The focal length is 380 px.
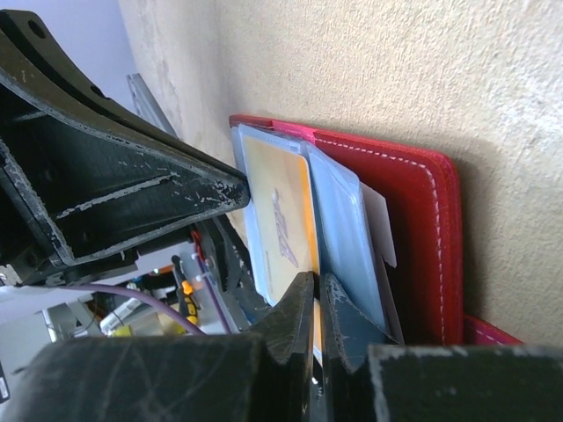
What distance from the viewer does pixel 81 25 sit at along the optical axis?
53.9 centimetres

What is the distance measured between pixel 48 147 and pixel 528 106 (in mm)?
172

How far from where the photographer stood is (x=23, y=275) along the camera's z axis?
161 millimetres

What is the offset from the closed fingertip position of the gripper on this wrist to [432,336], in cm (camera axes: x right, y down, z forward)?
(2.3, 0.3, -5.5)

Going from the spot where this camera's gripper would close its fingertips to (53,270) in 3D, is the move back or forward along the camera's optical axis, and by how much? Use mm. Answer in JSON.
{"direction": "forward", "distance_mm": 32}

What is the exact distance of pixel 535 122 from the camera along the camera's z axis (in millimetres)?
60

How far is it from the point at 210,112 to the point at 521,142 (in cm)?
21.6

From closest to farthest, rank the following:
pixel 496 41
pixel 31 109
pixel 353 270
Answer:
1. pixel 496 41
2. pixel 353 270
3. pixel 31 109

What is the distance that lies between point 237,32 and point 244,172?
6.2cm

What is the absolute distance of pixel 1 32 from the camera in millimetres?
155

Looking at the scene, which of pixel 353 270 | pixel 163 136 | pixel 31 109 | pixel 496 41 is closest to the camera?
pixel 496 41

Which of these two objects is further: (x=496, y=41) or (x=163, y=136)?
(x=163, y=136)

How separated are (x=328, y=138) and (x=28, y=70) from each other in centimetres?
12.0

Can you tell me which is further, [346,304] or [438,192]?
[346,304]

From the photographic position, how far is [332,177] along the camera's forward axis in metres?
0.106

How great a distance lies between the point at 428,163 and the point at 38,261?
0.541ft

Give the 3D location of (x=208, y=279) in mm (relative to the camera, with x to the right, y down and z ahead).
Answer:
(-90, 85, 489)

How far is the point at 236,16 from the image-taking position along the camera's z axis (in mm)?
166

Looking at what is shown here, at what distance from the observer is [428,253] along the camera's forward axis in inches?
3.31

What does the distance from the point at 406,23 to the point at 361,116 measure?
29 millimetres

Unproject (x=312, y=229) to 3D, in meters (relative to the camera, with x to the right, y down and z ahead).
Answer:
(0.011, 0.007, 0.132)

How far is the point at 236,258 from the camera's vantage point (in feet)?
1.021

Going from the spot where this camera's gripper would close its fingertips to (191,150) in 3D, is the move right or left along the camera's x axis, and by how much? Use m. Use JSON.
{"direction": "left", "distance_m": 0.055}

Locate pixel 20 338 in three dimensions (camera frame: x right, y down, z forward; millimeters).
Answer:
(-709, 348, 1115)

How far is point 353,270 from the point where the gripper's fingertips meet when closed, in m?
0.041

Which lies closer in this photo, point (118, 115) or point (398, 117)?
point (398, 117)

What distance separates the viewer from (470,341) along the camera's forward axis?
3.42 inches
